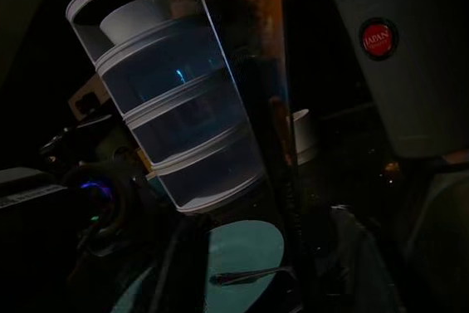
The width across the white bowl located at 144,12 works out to 2 in.
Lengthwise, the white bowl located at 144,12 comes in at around 5 in.
